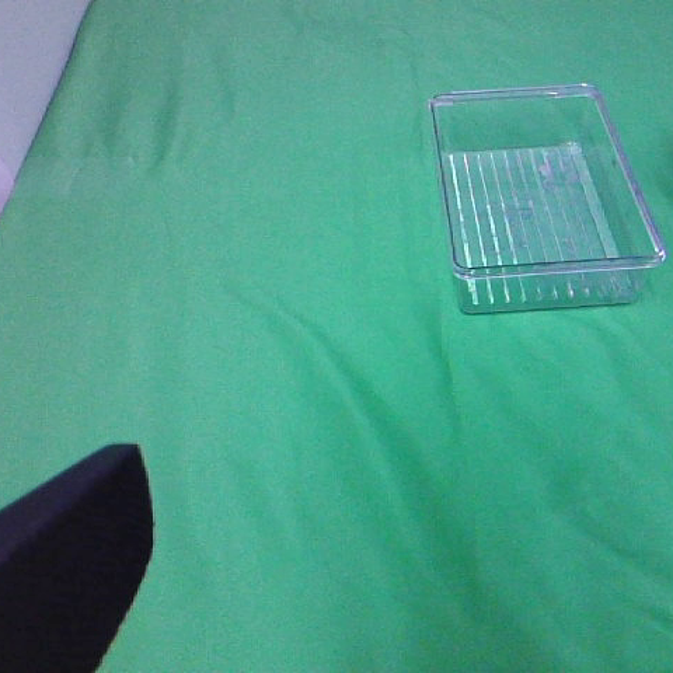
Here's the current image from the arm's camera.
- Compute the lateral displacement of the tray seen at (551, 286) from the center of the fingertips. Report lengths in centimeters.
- To be in line with the tray seen at (551, 286), the fingertips should slide 8.7 centimeters right.
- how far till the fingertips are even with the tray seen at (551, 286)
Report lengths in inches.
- Along the tool axis, the tray seen at (551, 286) sits beyond the tool tip by 13.0 inches.
